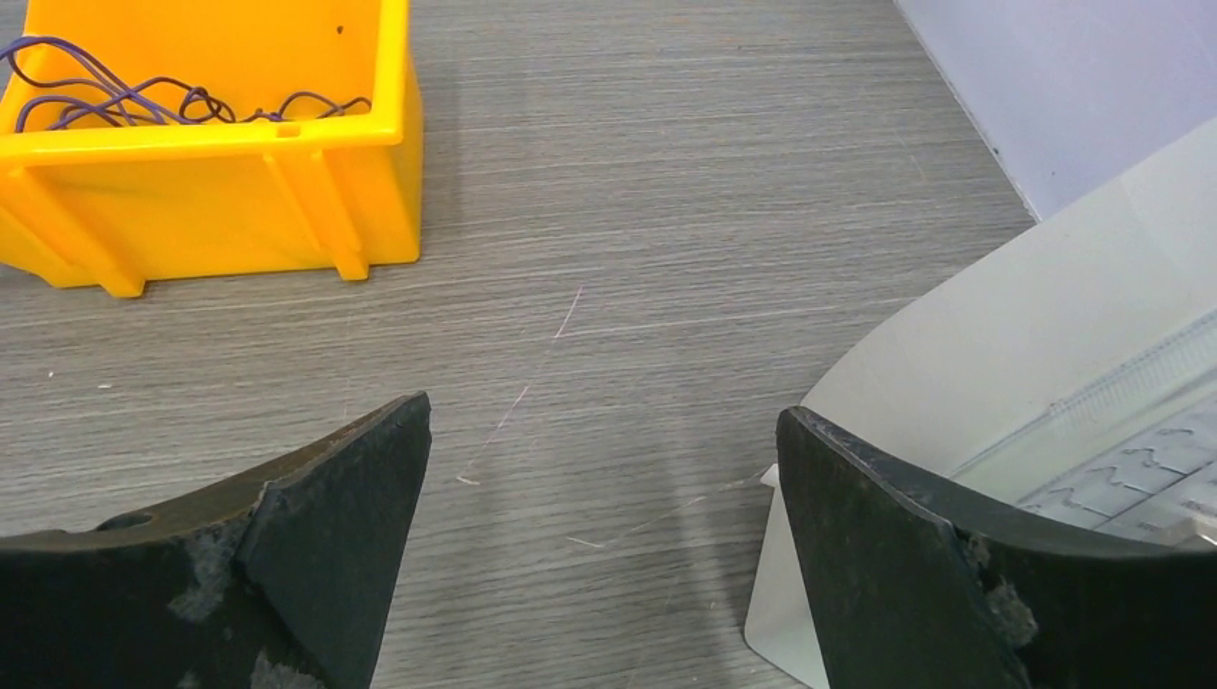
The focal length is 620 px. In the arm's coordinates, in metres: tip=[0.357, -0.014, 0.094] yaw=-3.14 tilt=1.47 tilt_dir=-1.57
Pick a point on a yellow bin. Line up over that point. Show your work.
Yellow bin: pixel (158, 201)
Going straight down, the gripper lands at: (592, 524)
Offset right in the image ≈ -0.153 m
Offset up in the image ≈ 0.089 m
Image right, in the arm's axes = (cos(yaw), sin(yaw)) = (cos(-3.14), sin(-3.14)) = (-1.000, -0.002)
Image up, in the arm's axes = (-sin(yaw), cos(yaw)) = (0.002, -1.000)
Move = offset right * image right + offset up * image up = -0.153 * (-1.000, -0.002) + 0.089 * (0.002, -1.000) = (0.153, -0.089) m
New position = tip + move = (0.357, -0.014) + (0.153, -0.089) = (0.510, -0.103) m
Distance to move = sqrt(0.153^2 + (-0.089)^2) = 0.177 m
Lined up to begin with (within 0.02 m)? 0.177 >= 0.02, so no
